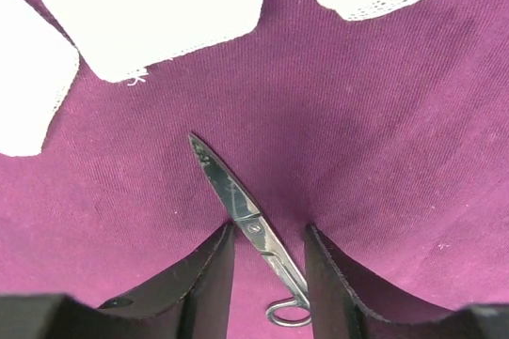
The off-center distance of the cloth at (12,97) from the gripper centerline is 3 in left.
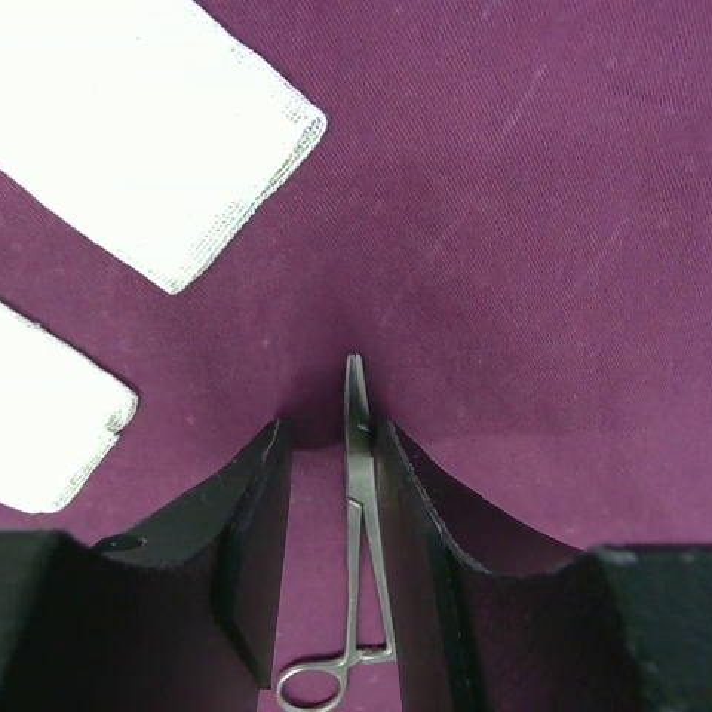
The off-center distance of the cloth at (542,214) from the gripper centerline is 2 in right.
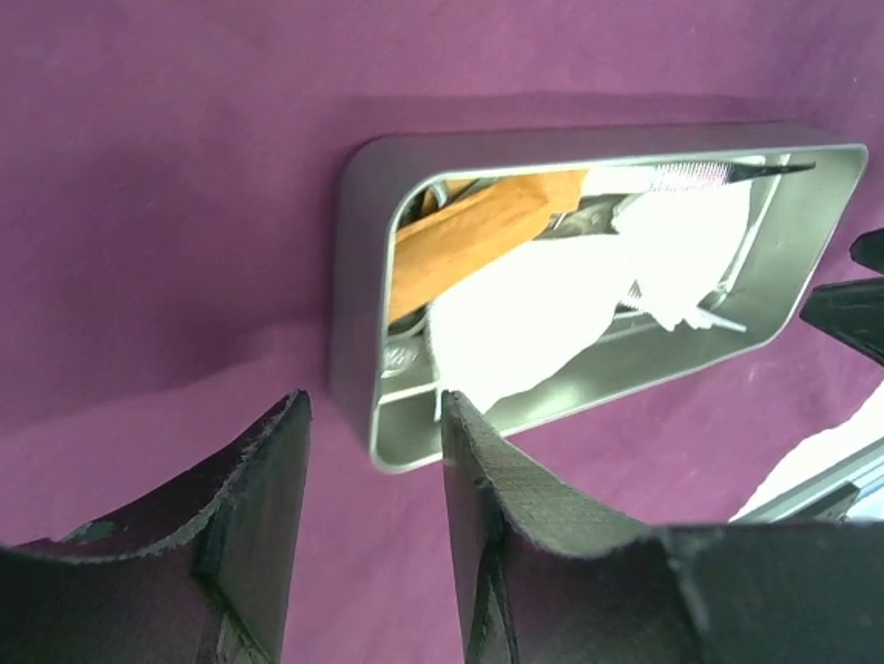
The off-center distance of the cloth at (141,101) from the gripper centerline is 2 in left.
